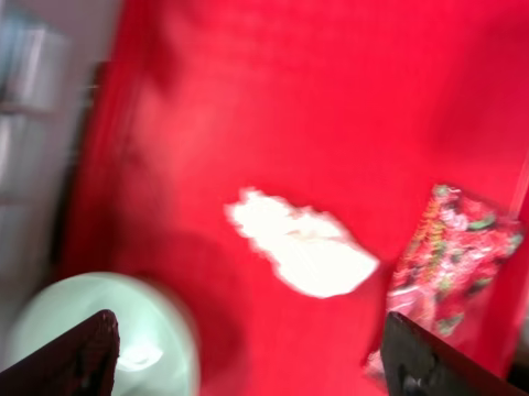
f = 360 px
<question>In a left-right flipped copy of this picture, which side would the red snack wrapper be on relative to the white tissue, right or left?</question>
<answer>left</answer>
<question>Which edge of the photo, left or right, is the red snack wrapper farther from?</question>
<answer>left</answer>
